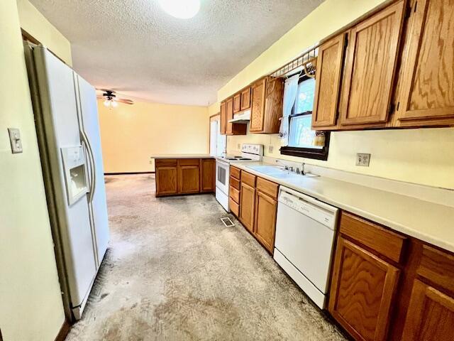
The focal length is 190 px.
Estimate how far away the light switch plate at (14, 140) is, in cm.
89.4
